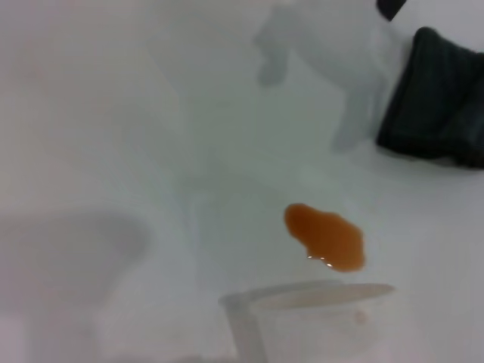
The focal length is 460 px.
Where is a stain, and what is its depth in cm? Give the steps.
Location: (325, 237)
Edge pixels: (283, 216), (364, 256)
Apparent size = sqrt((364 - 283)^2 + (256 - 216)^2) = 90 px
Actual size: about 5.5 cm
Depth = focal length * actual size / apparent size = 460 * 5.5 / 90 = 28.1 cm
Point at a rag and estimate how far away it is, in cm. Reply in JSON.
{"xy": [442, 106], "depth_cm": 30.1}
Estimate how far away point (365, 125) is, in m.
0.310
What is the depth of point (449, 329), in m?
0.280
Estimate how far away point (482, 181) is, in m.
0.317
